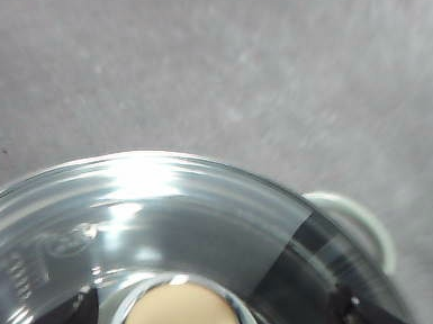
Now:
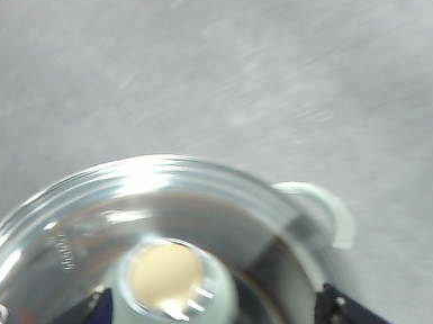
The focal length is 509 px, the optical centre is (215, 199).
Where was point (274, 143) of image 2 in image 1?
[275, 144]
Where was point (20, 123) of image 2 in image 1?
out of view
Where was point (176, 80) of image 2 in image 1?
[160, 67]
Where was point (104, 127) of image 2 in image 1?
[74, 117]
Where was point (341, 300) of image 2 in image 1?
on the gripper
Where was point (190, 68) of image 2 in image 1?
[177, 54]
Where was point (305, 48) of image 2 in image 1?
[305, 41]
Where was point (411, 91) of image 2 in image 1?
[421, 94]
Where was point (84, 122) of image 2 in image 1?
[51, 110]
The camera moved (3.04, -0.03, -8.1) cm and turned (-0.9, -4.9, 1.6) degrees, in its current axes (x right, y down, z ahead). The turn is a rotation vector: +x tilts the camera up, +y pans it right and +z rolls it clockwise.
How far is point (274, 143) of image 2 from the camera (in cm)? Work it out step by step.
In image 1: (275, 144)
Lens distortion: small
Without the rotation = (275, 144) rotated by (0.9, 4.9, -1.6) degrees = (318, 133)
Parallax in x = 318 - 274 = 44 px
Pixels from centre = 318 - 215 = 103 px
Depth = (focal length * move right - pixels from centre * move ahead) / parallax = (509 * 3.04 - 103 * (-8.1)) / 44 = (1547.36 - (-834.3)) / 44 = 2381.66 / 44 = 54.1 cm
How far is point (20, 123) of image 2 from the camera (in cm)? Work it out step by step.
In image 1: out of view, so can't triangulate
Depth by eye: about 54.0 cm
